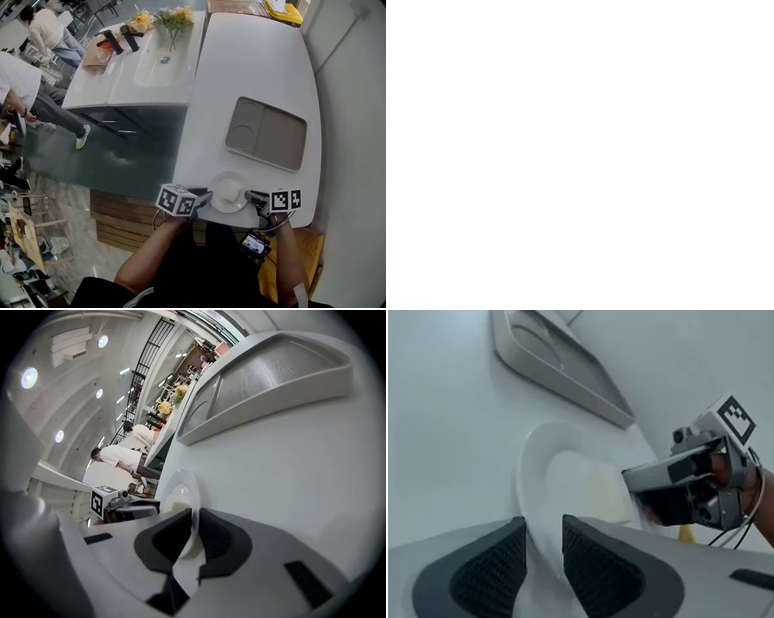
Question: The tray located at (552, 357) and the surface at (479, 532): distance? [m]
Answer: 0.263 metres

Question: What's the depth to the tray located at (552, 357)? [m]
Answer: 0.261 metres

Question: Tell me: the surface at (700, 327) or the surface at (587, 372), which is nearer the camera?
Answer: the surface at (587, 372)

